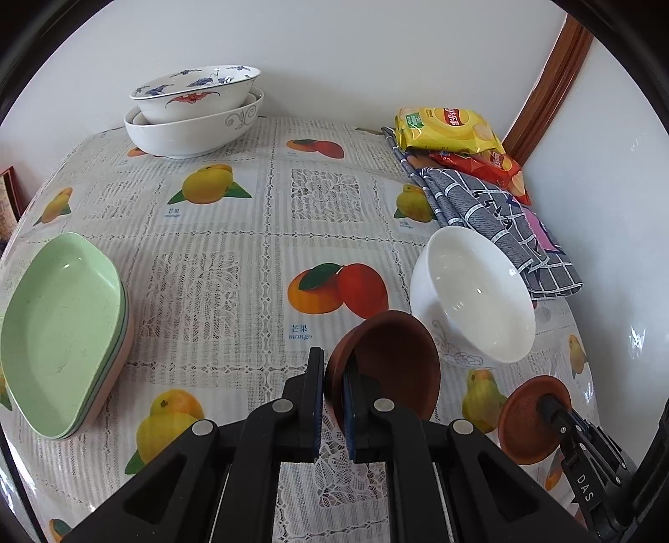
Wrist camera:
**Question:** How much further away from here is point (141, 254) than point (301, 483)? Use cm. Leave out the unit.
**Answer:** 5.4

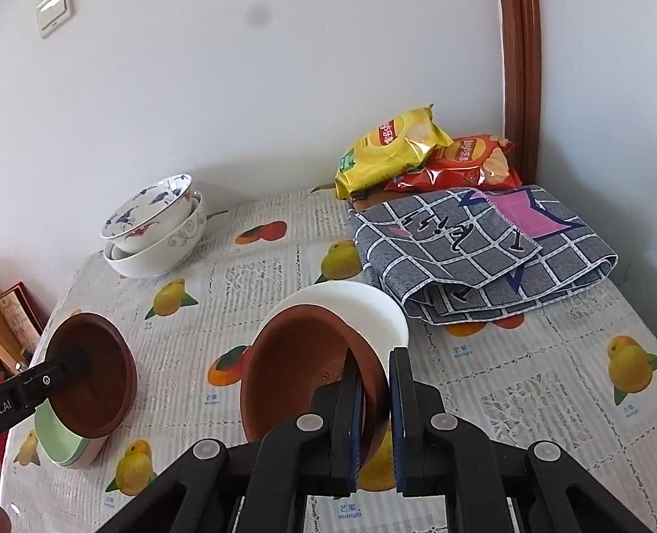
**Question:** How much further away from here is point (324, 54) than point (472, 382)? Use cm. Leave out the unit.
**Answer:** 22.5

